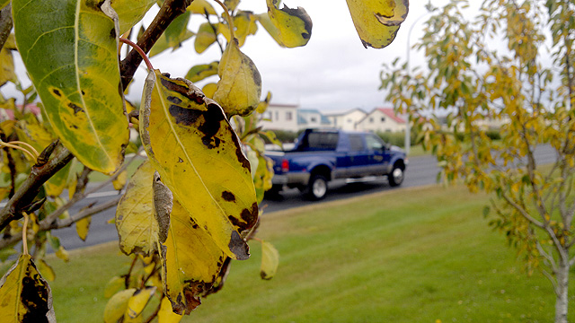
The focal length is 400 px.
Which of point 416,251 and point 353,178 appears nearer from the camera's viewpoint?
point 416,251

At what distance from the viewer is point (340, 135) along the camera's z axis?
11.6 m

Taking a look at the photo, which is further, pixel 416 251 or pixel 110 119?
pixel 416 251

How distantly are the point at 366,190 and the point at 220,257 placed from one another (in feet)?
36.8

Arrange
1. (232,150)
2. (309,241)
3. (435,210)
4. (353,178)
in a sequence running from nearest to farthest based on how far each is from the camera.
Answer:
(232,150), (309,241), (435,210), (353,178)

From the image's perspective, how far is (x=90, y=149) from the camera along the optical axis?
291 millimetres

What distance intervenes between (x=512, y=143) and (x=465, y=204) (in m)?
5.29

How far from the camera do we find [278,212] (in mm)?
8242

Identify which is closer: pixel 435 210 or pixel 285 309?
pixel 285 309

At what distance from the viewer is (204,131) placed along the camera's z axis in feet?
1.17

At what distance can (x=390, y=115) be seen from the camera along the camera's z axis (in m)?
49.8

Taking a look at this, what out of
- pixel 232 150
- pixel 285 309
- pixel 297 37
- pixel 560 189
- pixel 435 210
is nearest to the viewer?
pixel 232 150

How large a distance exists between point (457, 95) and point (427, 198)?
6.50 metres

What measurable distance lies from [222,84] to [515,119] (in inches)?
109

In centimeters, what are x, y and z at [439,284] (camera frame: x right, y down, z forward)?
(143, 116, 373)

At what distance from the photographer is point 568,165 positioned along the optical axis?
9.58 ft

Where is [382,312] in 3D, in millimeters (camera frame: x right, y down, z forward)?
(763, 1218, 3203)

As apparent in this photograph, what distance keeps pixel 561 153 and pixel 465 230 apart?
3159 mm

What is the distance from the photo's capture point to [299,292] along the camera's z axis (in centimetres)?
381

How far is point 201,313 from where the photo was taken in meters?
3.50

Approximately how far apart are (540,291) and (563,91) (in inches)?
67.0

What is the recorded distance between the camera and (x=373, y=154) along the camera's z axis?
1191 centimetres

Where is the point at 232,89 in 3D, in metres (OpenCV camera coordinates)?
(-0.07, -0.10, 0.53)
